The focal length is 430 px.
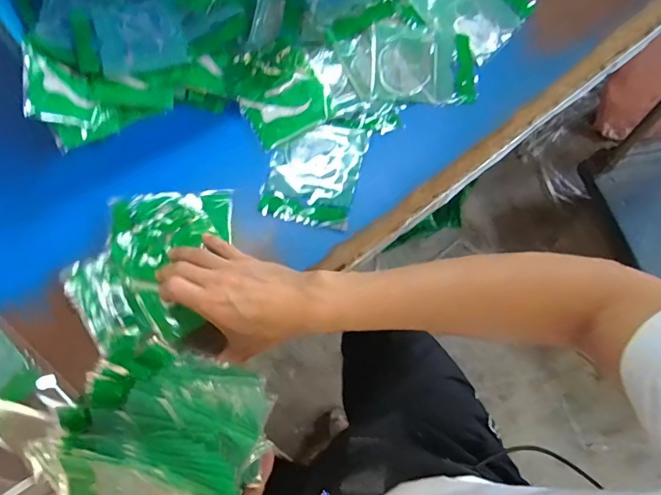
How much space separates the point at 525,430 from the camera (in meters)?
1.082

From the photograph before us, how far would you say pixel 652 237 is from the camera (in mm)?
1361

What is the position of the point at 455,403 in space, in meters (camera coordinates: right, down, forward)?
(0.169, 0.215, 0.611)

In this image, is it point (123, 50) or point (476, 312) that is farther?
point (123, 50)

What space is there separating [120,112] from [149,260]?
0.682ft

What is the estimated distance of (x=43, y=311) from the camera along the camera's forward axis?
429 mm

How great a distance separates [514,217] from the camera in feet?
5.116

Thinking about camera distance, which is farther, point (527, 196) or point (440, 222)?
point (527, 196)

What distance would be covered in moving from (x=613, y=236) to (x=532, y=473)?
0.762 meters

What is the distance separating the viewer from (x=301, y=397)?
3.663ft

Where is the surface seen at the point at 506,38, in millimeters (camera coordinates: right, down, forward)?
(241, -291, 624)

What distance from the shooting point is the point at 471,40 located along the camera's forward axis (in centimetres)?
60.2

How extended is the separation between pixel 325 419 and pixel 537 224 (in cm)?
95.8

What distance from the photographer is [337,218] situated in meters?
0.482

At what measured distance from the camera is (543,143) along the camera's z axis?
144.4 centimetres

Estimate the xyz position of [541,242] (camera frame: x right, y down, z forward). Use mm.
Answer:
(704, -18, 1524)

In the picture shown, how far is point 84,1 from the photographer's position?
535mm

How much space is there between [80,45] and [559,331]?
1.951 feet

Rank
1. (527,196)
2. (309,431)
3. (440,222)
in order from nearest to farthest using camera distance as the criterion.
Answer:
1. (440,222)
2. (309,431)
3. (527,196)

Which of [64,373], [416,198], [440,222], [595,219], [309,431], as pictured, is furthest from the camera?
[595,219]

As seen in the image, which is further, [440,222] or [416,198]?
[440,222]

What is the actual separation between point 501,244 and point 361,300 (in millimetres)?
1013

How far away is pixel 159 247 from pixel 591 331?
0.401 metres
